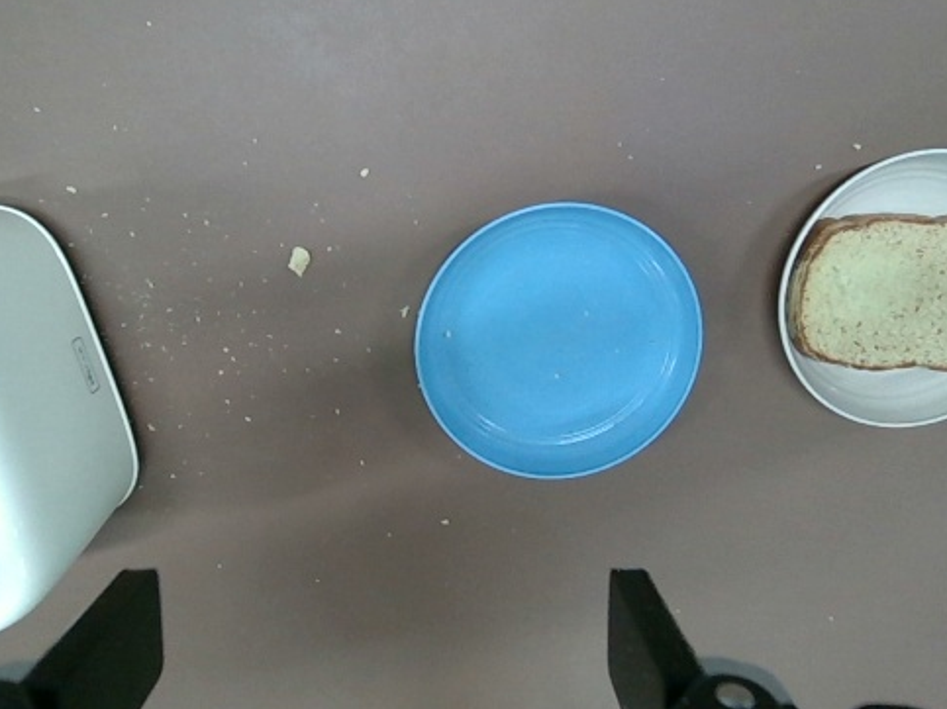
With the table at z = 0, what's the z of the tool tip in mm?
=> 372
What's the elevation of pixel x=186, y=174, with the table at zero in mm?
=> 0
